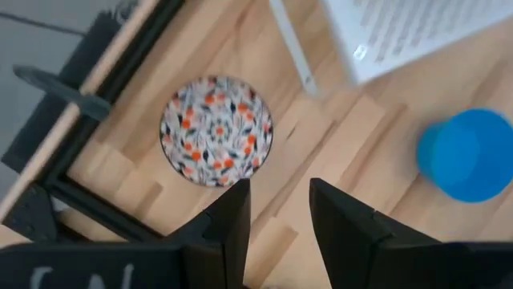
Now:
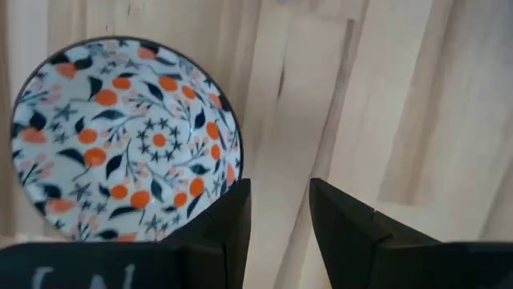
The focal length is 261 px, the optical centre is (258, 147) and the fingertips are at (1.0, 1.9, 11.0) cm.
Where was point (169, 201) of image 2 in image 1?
[210, 164]
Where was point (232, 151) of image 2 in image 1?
[262, 153]
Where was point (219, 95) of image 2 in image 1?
[270, 126]
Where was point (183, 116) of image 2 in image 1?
[238, 125]
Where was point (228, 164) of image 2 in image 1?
[256, 157]
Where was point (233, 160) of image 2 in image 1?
[260, 156]
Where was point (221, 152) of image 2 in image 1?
[252, 152]
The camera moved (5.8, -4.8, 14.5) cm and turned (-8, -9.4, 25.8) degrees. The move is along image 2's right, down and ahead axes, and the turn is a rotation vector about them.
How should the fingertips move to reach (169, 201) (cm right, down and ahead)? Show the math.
Same point in image 1: (210, 164)
Lens distortion: small
With the camera's turn undone = (210, 164) rotated by (8, 9.4, -25.8) degrees = (256, 138)
Shift in x = 256 - 169 = 87 px
Pixels from centre = 256 - 258 = -2 px
Depth = (focal length * move right - pixels from centre * move ahead) / shift = (261 * 5.8 - (-2) * 14.5) / 87 = (1513.8 - (-29)) / 87 = 1542.8 / 87 = 17.7 cm
Right of the camera = (x - centre x) * depth / focal length = (169 - 258) * 17.7 / 261 = -6.0 cm
Down from the camera = (y - centre y) * depth / focal length = (201 - 147) * 17.7 / 261 = 3.7 cm
Offset = (right, down, depth) - fingertips = (-6.0, 3.7, 17.7) - (1.0, 1.9, 11.0) = (-7.0, 1.8, 6.7) cm
Between the fingers? no
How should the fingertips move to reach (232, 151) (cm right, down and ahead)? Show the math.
Same point in image 1: (262, 153)
Lens distortion: small
With the camera's turn undone = (262, 153) rotated by (8, 9.4, -25.8) degrees = (298, 105)
Shift in x = 298 - 232 = 66 px
Pixels from centre = 298 - 258 = 40 px
Depth = (focal length * move right - pixels from centre * move ahead) / shift = (261 * 5.8 - 40 * 14.5) / 66 = (1513.8 - 580) / 66 = 933.8 / 66 = 14.1 cm
Right of the camera = (x - centre x) * depth / focal length = (232 - 258) * 14.1 / 261 = -1.4 cm
Down from the camera = (y - centre y) * depth / focal length = (151 - 147) * 14.1 / 261 = 0.2 cm
Offset = (right, down, depth) - fingertips = (-1.4, 0.2, 14.1) - (1.0, 1.9, 11.0) = (-2.4, -1.7, 3.1) cm
Between the fingers? no
